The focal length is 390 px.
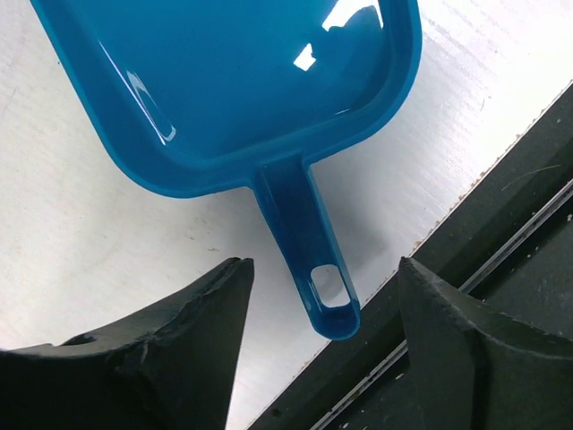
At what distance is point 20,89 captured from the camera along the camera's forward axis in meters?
0.173

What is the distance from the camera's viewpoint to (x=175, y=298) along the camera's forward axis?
103mm

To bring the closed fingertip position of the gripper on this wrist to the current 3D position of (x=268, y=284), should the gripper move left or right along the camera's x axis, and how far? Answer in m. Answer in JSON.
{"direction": "left", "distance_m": 0.024}

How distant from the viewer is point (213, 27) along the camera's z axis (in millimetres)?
145

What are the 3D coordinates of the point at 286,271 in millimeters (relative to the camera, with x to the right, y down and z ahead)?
(1, 25, 174)

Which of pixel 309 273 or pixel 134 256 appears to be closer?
pixel 309 273

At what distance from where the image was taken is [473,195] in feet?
0.480

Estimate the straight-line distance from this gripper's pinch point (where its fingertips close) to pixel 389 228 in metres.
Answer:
0.031

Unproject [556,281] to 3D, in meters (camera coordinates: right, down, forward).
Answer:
(0.114, 0.028, 0.152)

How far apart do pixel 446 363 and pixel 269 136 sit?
0.337 ft

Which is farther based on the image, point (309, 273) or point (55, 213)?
point (55, 213)

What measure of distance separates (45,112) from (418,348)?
0.567 feet

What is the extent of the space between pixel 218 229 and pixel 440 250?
0.096 metres

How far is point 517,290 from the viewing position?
0.158 meters

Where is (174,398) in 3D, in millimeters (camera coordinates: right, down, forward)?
(-22, 36, 79)

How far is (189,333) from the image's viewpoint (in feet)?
0.283

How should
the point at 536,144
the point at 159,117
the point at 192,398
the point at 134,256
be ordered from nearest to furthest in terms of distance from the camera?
the point at 192,398, the point at 536,144, the point at 159,117, the point at 134,256

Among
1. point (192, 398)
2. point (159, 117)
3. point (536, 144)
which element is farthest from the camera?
point (159, 117)

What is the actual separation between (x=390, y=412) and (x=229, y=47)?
0.185 m

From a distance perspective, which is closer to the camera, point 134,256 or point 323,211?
point 323,211

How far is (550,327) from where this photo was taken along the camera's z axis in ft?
0.520

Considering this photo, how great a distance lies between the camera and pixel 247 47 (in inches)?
5.67

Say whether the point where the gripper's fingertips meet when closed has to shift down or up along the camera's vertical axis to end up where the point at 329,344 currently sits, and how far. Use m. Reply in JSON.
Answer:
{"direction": "down", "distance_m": 0.041}

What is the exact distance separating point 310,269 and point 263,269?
0.031 meters

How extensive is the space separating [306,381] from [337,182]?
0.106 meters

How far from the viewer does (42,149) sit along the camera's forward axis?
18.1 cm

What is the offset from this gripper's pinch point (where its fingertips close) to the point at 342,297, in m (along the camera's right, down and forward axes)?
(0.009, 0.017, 0.025)
